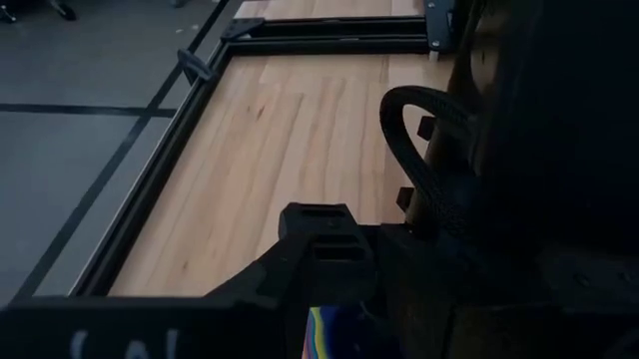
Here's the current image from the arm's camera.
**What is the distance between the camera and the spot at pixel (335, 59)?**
Along the camera's viewing axis, the spot at pixel (335, 59) is 19.2 inches out.

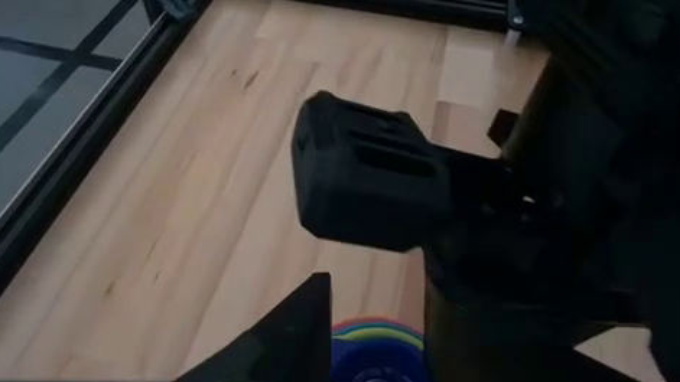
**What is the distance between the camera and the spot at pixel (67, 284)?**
Along the camera's viewing axis, the spot at pixel (67, 284) is 11.7 inches out.

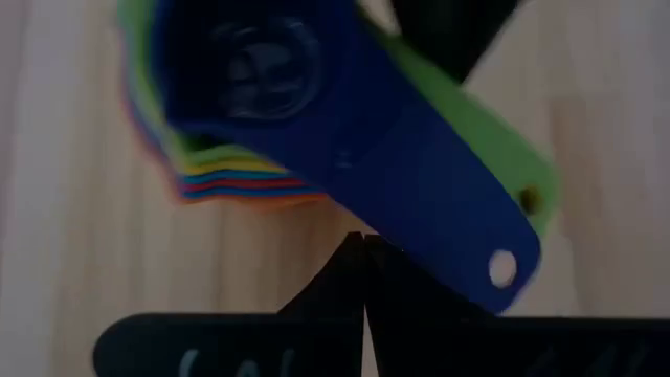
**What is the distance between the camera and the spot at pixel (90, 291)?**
Along the camera's viewing axis, the spot at pixel (90, 291) is 5.6 inches out.

